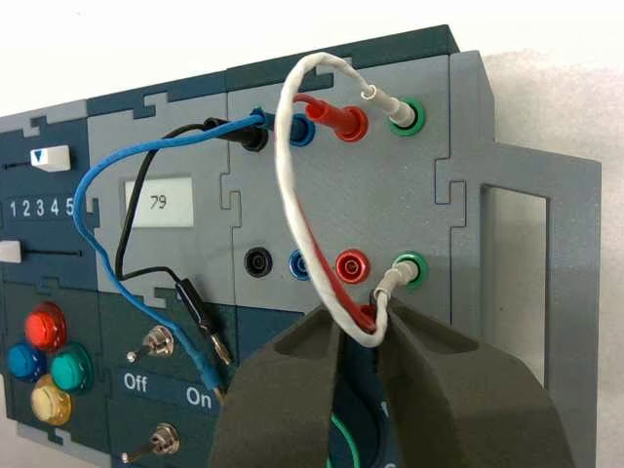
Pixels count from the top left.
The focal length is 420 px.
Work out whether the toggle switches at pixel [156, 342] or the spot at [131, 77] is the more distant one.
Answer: The spot at [131, 77].
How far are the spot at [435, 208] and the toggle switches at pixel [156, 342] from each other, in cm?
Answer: Approximately 15.8 cm.
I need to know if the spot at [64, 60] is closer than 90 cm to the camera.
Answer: Yes.
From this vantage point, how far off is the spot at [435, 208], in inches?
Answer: Approximately 5.9 in.
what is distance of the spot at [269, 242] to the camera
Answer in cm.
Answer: Approximately 18.7 cm.
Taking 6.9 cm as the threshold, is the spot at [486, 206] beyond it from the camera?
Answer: Yes.
